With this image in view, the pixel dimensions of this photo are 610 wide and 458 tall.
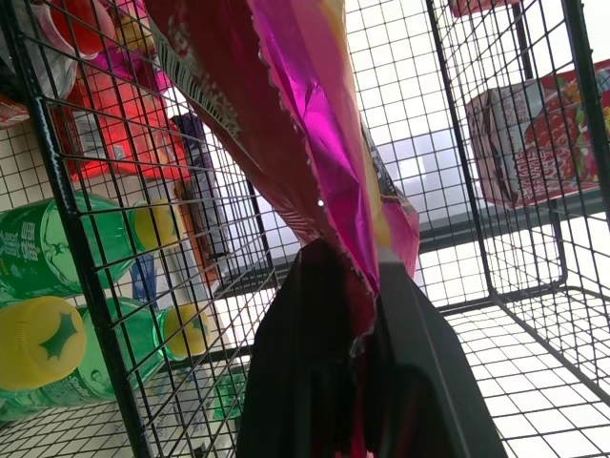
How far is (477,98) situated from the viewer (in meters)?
0.233

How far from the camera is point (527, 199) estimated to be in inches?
9.10

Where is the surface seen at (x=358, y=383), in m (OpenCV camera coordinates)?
(0.010, 0.027, 0.065)

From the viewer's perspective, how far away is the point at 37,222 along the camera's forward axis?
0.696ft

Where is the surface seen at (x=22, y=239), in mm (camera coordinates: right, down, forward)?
(-158, 6, 211)

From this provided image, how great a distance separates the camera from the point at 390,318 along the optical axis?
0.063 meters

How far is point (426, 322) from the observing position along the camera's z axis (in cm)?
6.4

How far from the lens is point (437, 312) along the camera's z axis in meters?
0.067

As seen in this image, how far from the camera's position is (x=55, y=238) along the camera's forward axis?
8.40 inches

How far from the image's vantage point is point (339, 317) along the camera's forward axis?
0.065 meters

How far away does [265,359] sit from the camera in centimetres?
6.2

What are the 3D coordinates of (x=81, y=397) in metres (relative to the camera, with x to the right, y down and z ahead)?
(-0.132, 0.100, 0.223)
